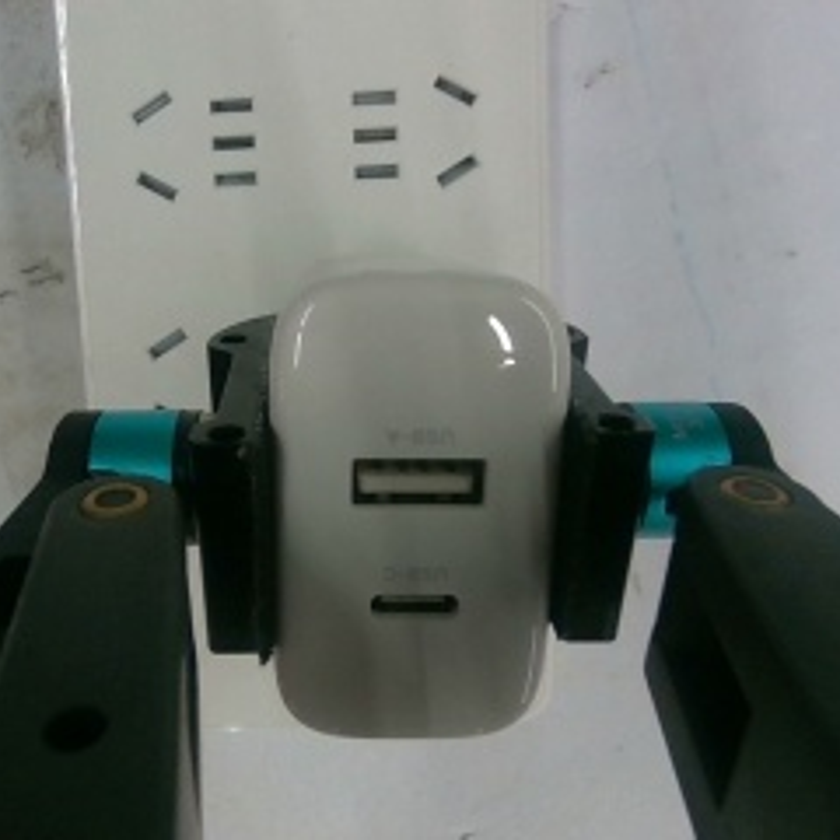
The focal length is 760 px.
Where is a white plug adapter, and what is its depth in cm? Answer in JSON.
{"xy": [418, 355], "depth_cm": 8.8}
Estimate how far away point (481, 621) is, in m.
0.095
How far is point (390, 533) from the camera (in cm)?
9.3
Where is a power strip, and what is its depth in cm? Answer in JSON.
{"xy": [306, 134], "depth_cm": 13.4}
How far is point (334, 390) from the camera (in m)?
0.089
